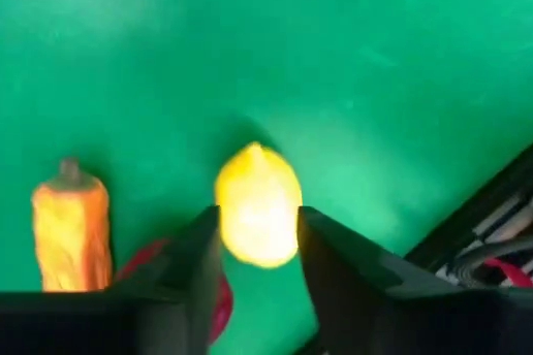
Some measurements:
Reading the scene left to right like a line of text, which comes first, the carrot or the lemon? The carrot.
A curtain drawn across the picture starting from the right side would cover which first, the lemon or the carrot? The lemon.
